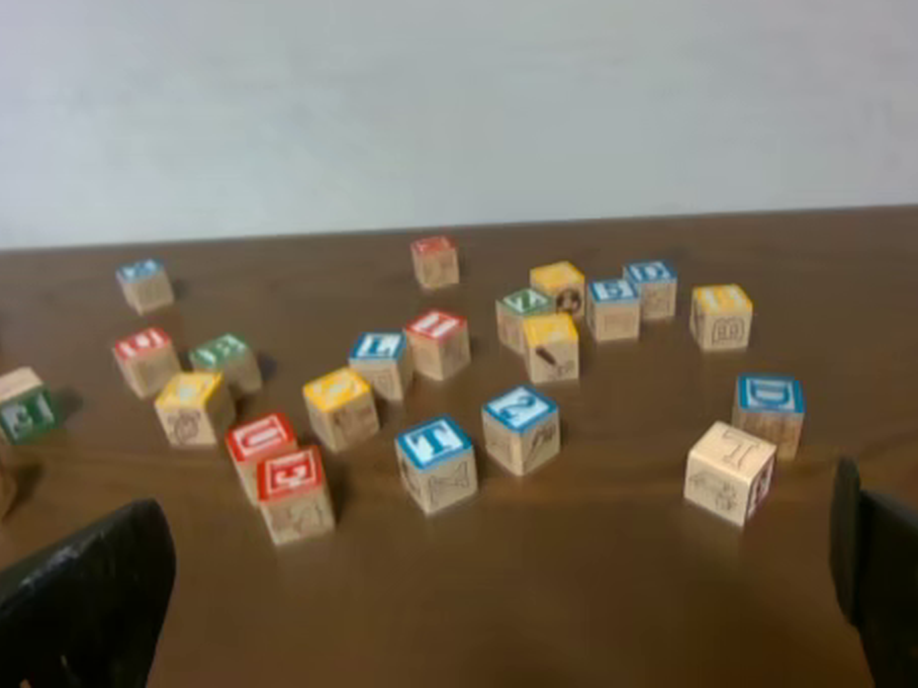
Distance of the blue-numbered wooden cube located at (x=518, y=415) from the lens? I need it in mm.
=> Approximately 334 millimeters
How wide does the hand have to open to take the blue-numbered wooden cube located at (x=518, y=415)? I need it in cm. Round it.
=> Approximately 4 centimeters
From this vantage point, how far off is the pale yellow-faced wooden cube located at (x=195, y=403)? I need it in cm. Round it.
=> Approximately 36 centimeters
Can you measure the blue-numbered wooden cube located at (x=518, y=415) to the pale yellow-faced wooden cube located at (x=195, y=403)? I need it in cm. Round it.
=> Approximately 18 centimeters
